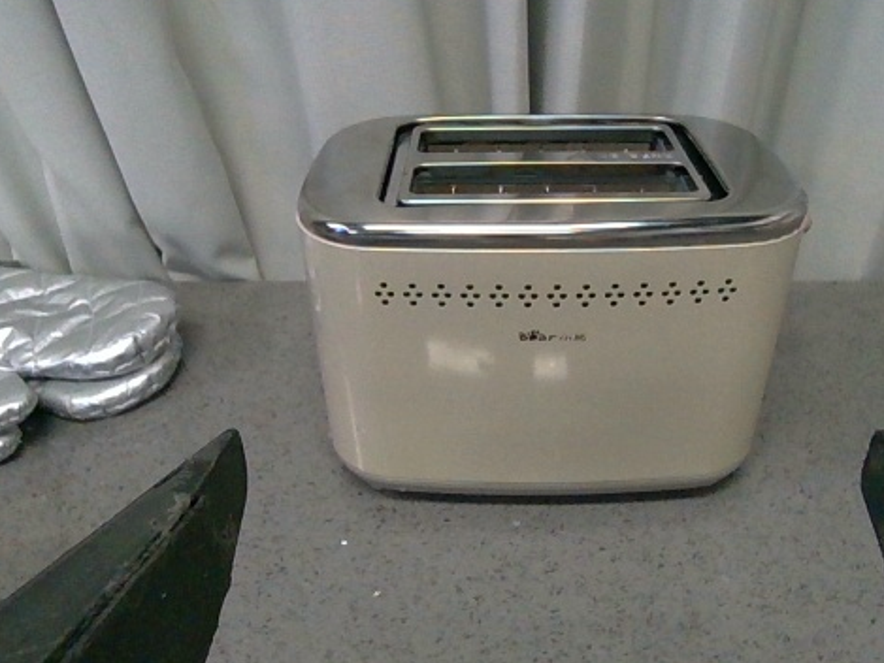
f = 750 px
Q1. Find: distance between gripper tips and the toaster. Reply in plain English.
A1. The toaster is 25.4 centimeters away.

